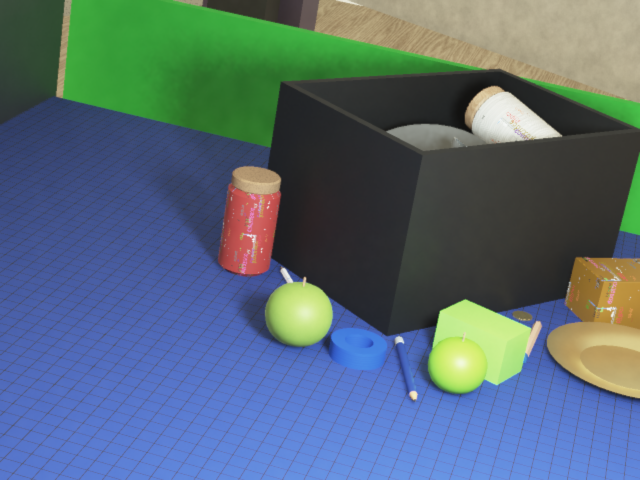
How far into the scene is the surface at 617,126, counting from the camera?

Approx. 1.74 m.

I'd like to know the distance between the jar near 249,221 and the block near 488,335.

Approx. 0.32 m.

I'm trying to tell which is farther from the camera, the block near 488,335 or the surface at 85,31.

The surface at 85,31.

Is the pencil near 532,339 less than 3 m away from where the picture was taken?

Yes.

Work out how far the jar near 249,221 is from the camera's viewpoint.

Approx. 1.63 m.

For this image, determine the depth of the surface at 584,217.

Approx. 1.71 m.

